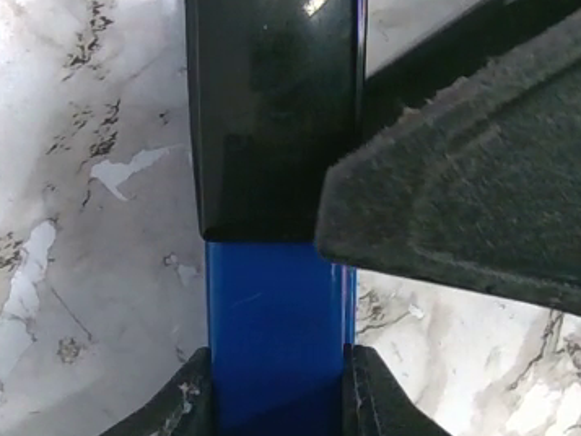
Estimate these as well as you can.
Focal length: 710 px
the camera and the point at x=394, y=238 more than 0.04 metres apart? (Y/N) Y
